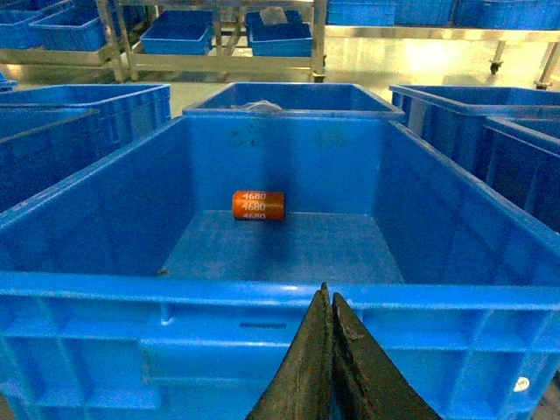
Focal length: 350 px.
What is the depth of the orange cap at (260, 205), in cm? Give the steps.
True span: about 7.9 cm
Opposite edges: (233, 205), (283, 205)
Span in the image = 283 - 233 = 50 px
Distance from the camera = focal length * true span / span in the image = 350 * 7.9 / 50 = 55.3 cm
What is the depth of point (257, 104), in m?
0.788
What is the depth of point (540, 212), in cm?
43.6
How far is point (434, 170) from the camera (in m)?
0.343
